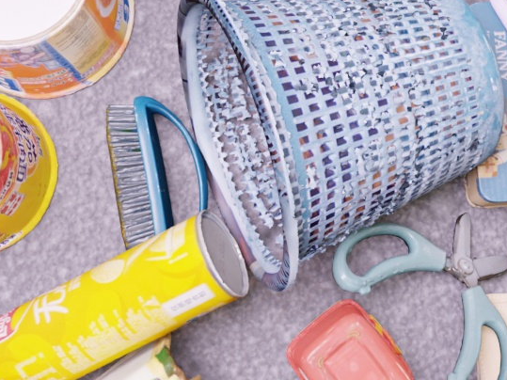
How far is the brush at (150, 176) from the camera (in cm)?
68.9
